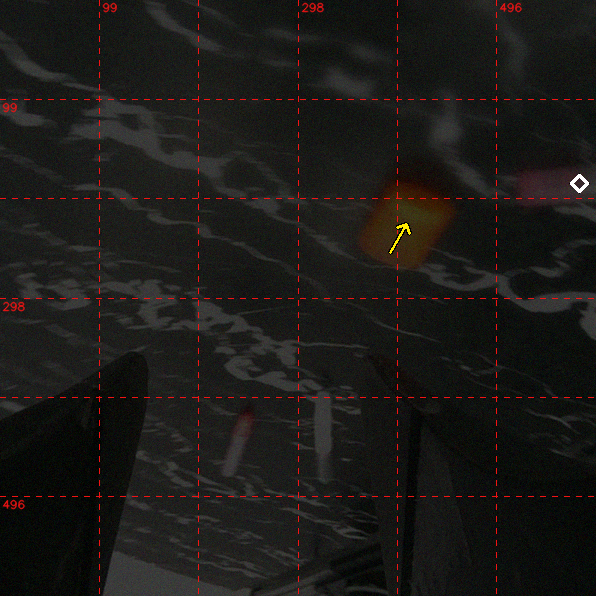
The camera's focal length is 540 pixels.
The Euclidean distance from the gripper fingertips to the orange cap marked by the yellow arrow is 9.8 centimetres.
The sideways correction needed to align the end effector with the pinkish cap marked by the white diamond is 11.6 centimetres to the right.
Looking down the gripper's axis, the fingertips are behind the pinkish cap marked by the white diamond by 7.2 centimetres.
